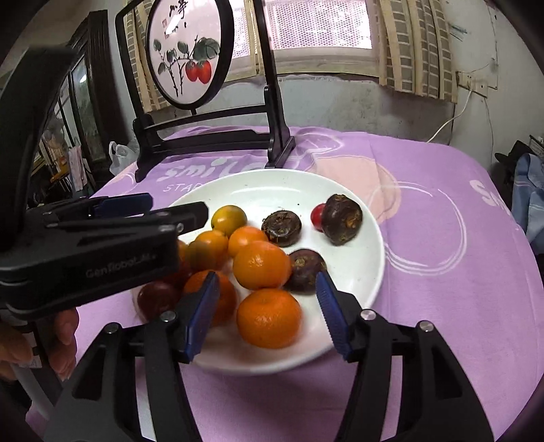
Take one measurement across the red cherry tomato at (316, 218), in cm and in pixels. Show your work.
Physical size ≈ 2.5 cm
Opposite edges: (315, 228), (318, 205)
Size in pixels = √((318 - 315)² + (228 - 205)²) = 23 px
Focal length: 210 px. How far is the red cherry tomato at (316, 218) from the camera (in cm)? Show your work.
Depth = focal length × physical size / size in pixels = 210 × 2.5 / 23 = 22.8 cm
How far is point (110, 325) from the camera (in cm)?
6.2
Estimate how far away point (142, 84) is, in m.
0.731
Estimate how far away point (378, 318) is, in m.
0.072
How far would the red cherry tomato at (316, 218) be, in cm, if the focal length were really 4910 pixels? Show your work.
Depth = focal length × physical size / size in pixels = 4910 × 2.5 / 23 = 533.7 cm
